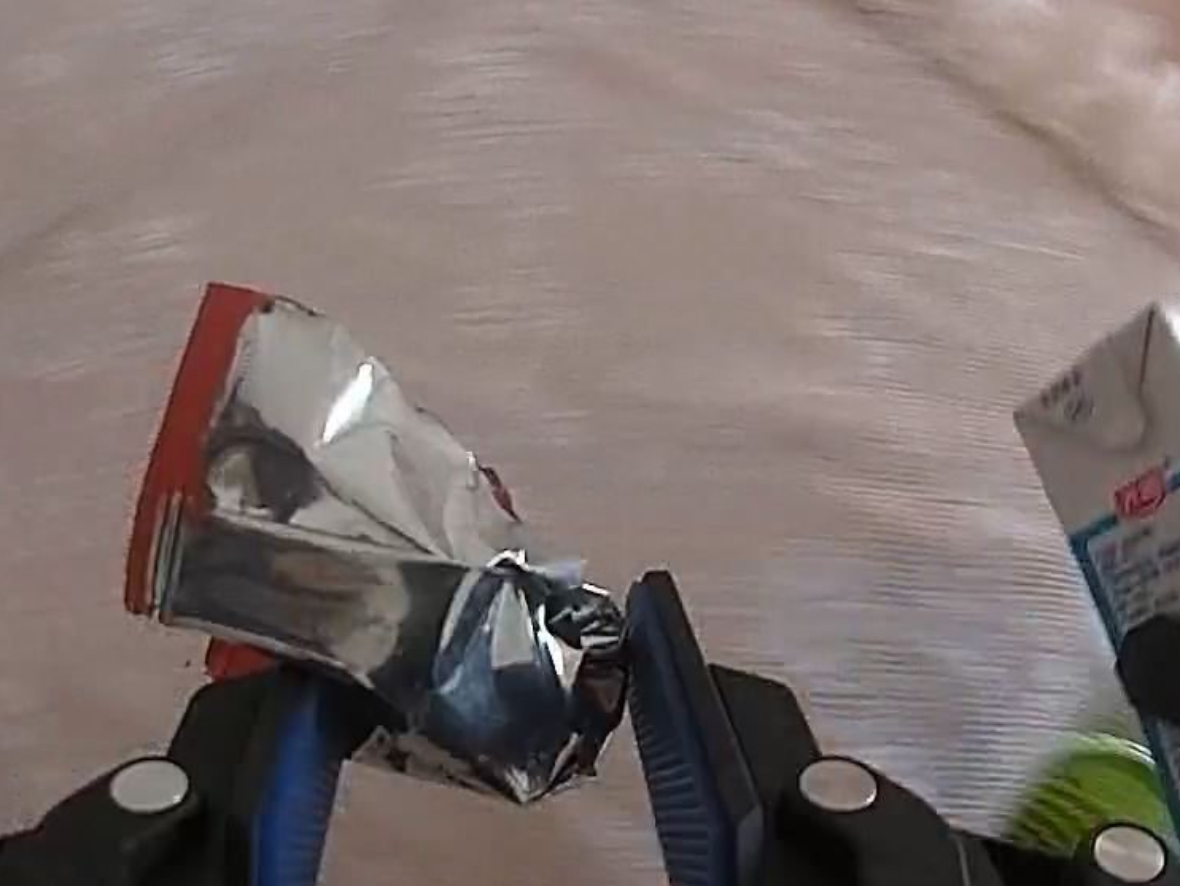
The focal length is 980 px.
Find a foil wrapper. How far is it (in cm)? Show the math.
Location: (314, 519)
Edge pixels: (164, 420), (617, 718)
Span in pixels = √((617 − 164)² + (718 − 420)²) = 542 px
True span ≈ 6.1 cm
Distance = focal length × true span ÷ span in pixels = 980 × 6.1 ÷ 542 = 11.0 cm
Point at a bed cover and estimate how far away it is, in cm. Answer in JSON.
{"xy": [721, 167], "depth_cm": 31.4}
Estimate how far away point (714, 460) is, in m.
0.255
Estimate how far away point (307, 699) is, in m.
0.091
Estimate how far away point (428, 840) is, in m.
0.197
